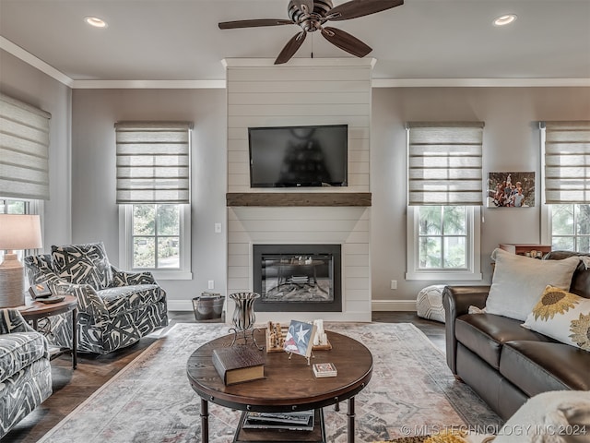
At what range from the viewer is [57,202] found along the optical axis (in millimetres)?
4215

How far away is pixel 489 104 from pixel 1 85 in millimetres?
5513

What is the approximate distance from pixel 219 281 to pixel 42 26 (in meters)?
3.21

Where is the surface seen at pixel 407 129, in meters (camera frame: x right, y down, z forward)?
(1.43, -1.17, 4.40)

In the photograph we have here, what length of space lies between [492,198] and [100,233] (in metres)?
5.11

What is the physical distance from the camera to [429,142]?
4367 millimetres

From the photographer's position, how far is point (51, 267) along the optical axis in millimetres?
3125

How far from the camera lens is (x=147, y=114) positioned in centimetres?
450

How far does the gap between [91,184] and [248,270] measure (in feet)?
7.95

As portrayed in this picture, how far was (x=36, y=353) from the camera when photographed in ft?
6.57

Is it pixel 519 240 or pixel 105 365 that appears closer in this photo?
pixel 105 365

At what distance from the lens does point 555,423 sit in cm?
53

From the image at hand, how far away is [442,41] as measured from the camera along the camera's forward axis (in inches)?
137

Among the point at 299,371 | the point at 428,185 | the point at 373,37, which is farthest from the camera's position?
the point at 428,185

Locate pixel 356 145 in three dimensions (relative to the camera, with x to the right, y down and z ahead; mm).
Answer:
(701, -869, 3932)

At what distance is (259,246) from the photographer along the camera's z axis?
3.96m

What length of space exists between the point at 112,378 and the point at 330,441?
5.64ft

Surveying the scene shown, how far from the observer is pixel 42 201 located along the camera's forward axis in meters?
3.96

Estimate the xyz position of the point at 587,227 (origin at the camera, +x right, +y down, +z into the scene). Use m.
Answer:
(3.81, 0.08, 4.48)

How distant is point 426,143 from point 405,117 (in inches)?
17.1

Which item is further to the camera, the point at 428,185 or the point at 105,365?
the point at 428,185

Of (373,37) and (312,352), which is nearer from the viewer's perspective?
(312,352)

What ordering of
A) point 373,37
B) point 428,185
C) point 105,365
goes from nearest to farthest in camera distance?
point 105,365 → point 373,37 → point 428,185
